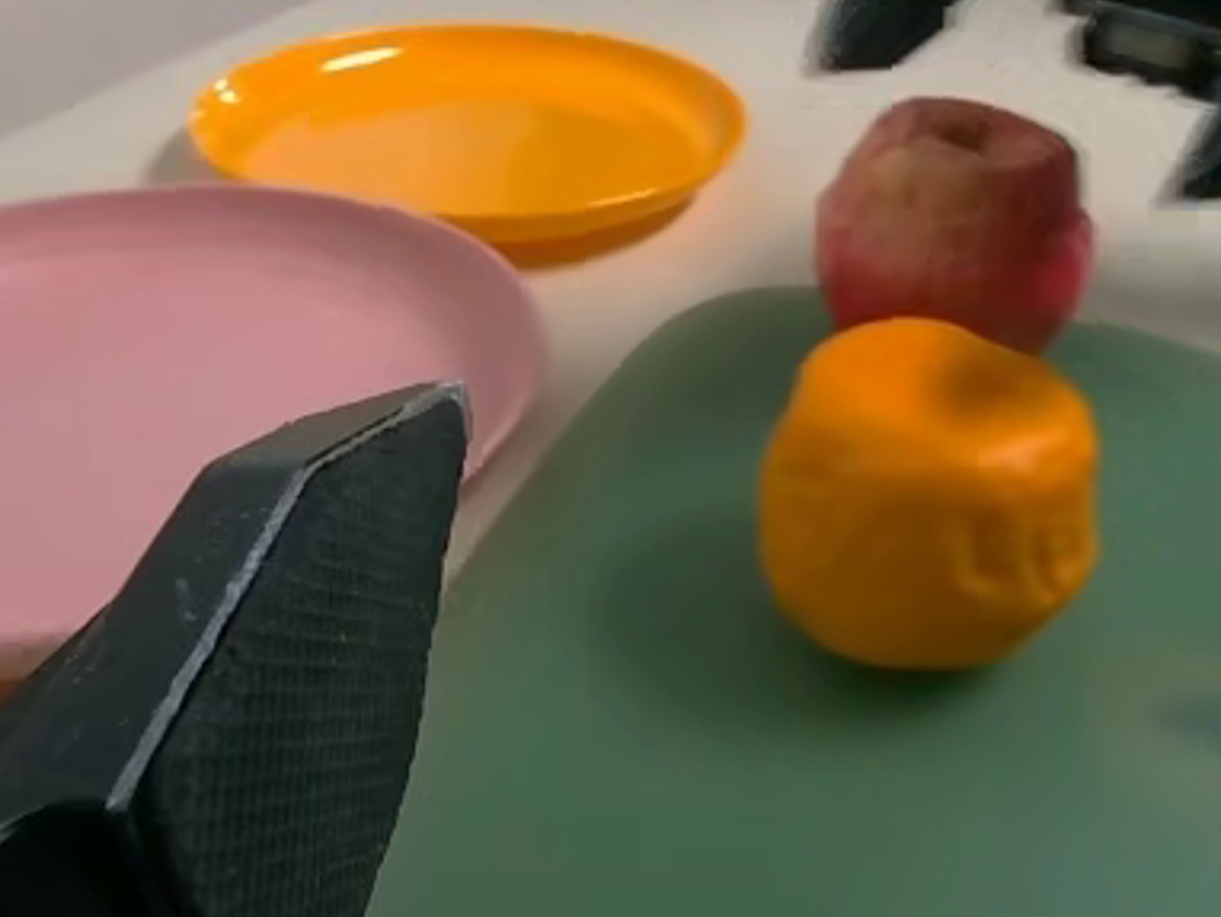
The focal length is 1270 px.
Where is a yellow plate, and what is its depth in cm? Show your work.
Location: (528, 135)
Opposite edges: (193, 135), (739, 135)
Apparent size = 739 - 193 = 546 px
Real size: about 19.0 cm
Distance = focal length * real size / apparent size = 1270 * 19.0 / 546 = 44.2 cm
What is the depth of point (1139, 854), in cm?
21.4
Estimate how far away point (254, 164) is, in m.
0.437
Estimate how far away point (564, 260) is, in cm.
40.2
